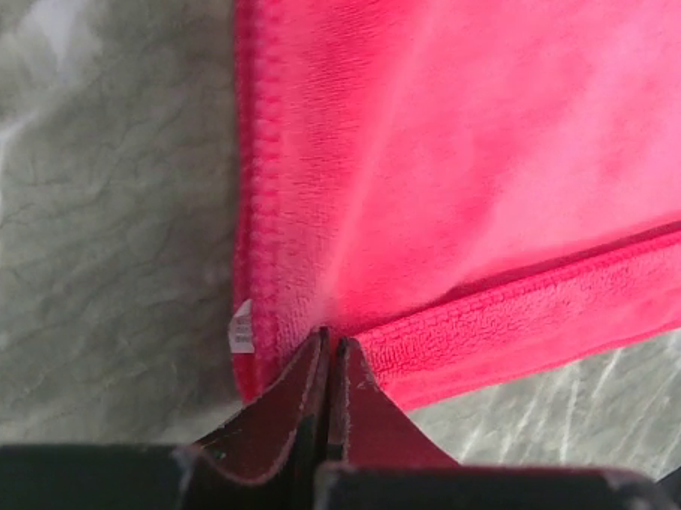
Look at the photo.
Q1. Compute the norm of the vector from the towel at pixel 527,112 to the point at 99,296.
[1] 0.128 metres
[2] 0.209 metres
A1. 1

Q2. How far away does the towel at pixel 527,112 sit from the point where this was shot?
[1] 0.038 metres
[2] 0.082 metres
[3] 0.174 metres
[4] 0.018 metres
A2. 3

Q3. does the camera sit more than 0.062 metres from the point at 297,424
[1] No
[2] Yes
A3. 2

